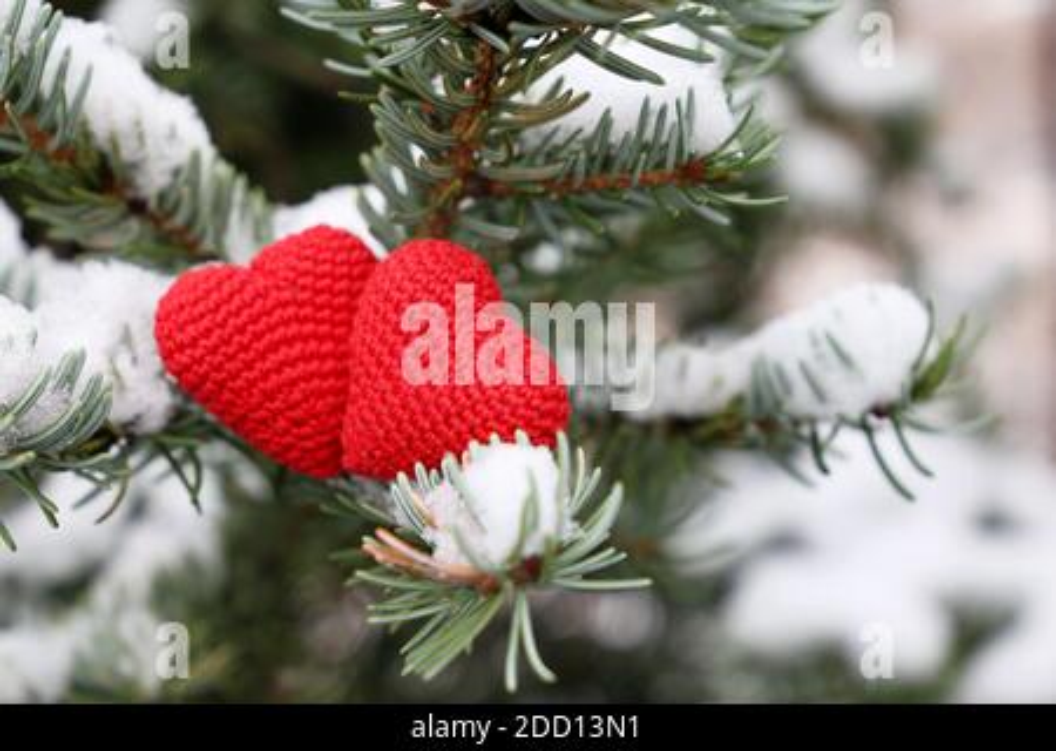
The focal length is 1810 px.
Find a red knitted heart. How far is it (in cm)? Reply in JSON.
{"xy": [271, 343], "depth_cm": 49.3}
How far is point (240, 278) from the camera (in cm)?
49.6
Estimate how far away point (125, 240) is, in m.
0.57
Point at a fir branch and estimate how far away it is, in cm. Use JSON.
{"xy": [482, 580], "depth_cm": 43.2}
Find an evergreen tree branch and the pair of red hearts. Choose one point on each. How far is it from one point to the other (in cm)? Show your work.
Evergreen tree branch: pixel (463, 146), depth ≈ 48.3 cm
Pair of red hearts: pixel (343, 357), depth ≈ 49.8 cm
Difference in the image plane ≈ 6.5 cm
Depth difference = 49.8 − 48.3 = 1.5 cm
Total distance = √(difference in the image plane² + depth difference²) = √(6.5² + 1.5²) = 6.7 cm
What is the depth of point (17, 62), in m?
0.49
